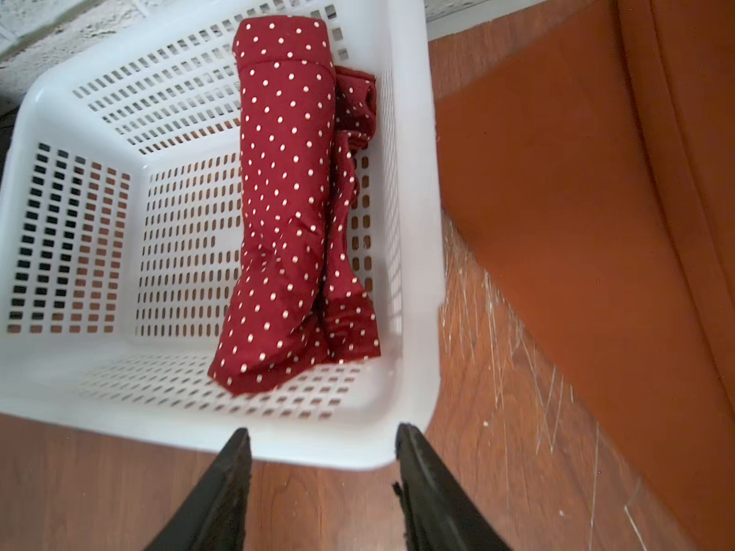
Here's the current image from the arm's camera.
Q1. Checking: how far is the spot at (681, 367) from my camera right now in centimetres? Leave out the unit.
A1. 19

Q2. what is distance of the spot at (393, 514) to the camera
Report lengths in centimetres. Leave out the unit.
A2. 22

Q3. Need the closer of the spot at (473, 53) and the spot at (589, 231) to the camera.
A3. spot at (589, 231)

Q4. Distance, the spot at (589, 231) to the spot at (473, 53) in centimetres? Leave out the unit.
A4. 15

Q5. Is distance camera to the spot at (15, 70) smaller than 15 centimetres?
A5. No.

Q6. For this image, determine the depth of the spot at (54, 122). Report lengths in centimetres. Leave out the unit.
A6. 25

